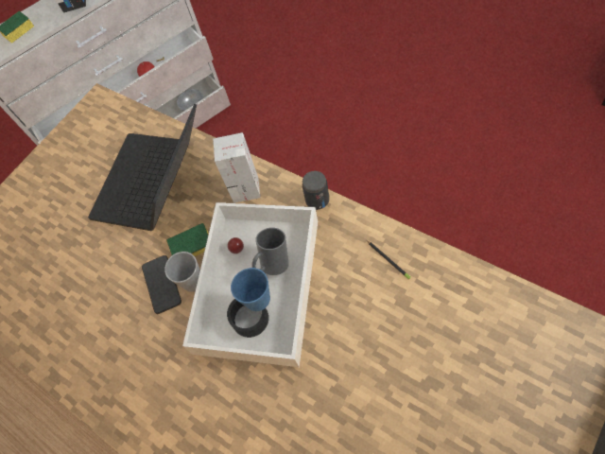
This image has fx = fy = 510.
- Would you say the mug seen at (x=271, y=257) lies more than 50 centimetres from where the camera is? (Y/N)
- Y.
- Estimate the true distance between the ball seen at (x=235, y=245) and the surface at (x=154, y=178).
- 36 centimetres.
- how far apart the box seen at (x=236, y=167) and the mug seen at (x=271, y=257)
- 24 centimetres.
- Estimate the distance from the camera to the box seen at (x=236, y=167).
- 127 centimetres.
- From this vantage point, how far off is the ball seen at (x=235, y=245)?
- 130 centimetres.
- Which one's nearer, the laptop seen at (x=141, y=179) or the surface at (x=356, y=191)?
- The laptop seen at (x=141, y=179).
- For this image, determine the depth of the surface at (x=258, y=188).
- 140 centimetres.
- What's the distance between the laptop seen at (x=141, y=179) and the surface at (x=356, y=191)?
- 94 centimetres.
